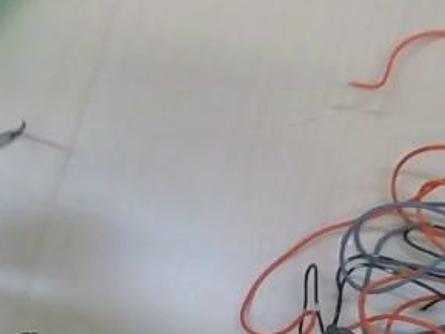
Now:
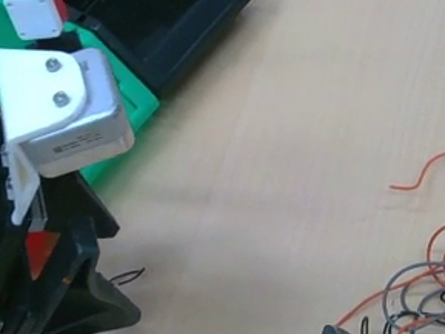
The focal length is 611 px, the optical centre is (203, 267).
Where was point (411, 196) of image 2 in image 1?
[372, 94]
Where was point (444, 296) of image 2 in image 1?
[408, 235]
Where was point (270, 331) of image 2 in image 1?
[182, 278]
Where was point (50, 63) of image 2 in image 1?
out of view
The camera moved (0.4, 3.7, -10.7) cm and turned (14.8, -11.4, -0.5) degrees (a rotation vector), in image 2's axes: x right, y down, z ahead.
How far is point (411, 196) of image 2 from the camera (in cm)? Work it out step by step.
In image 1: (372, 94)
Lens distortion: small
Without the rotation = (372, 94) rotated by (-14.8, 11.4, 0.5) degrees = (504, 252)
Parallax in x = 504 - 411 = 93 px
Pixels from centre = 504 - 203 = 301 px
Depth = (focal length * move right - pixels from centre * move ahead) / parallax = (611 * 0.4 - 301 * (-10.7)) / 93 = (244.4 - (-3220.7)) / 93 = 3465.1 / 93 = 37.3 cm
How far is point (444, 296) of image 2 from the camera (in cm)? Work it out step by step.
In image 1: (408, 235)
Lens distortion: small
Without the rotation = (408, 235) rotated by (-14.8, 11.4, 0.5) degrees = (562, 402)
Parallax in x = 562 - 444 = 118 px
Pixels from centre = 562 - 203 = 359 px
Depth = (focal length * move right - pixels from centre * move ahead) / parallax = (611 * 0.4 - 359 * (-10.7)) / 118 = (244.4 - (-3841.3)) / 118 = 4085.7 / 118 = 34.6 cm
